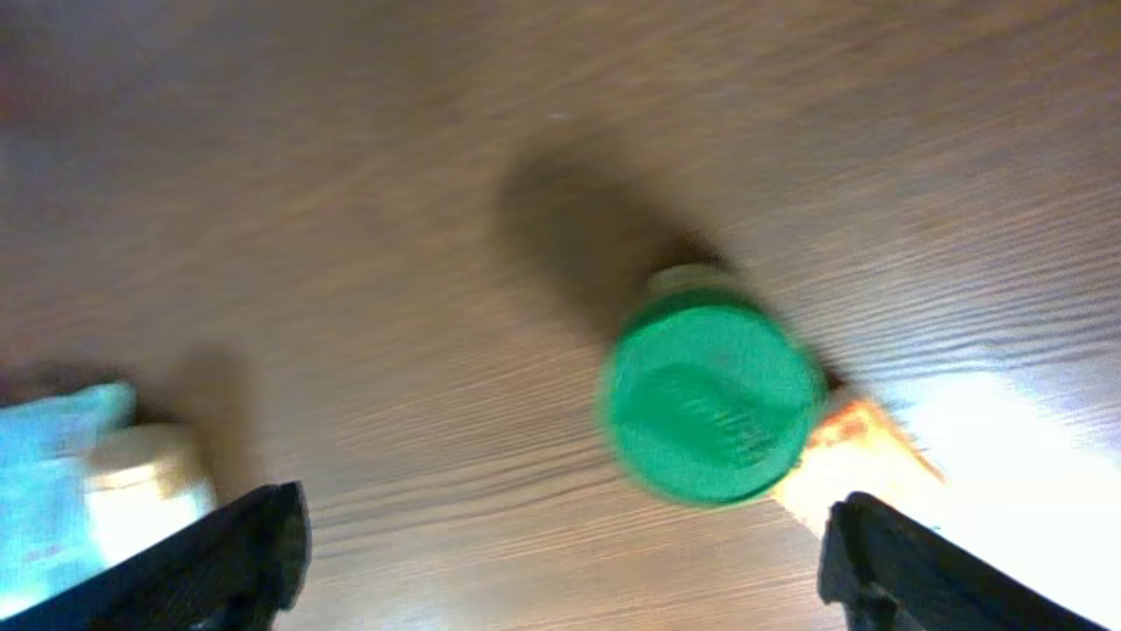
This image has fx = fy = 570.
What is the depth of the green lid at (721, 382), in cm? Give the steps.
Physical size ≈ 6.4 cm
Edges: (634, 471), (776, 328)
Size in the image = √((776 − 634)² + (471 − 328)²) = 202 px
Depth = focal length × physical size / size in the image = 570 × 6.4 / 202 = 18.1 cm
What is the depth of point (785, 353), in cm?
17.0
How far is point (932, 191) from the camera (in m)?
0.221
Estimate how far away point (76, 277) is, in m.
0.314
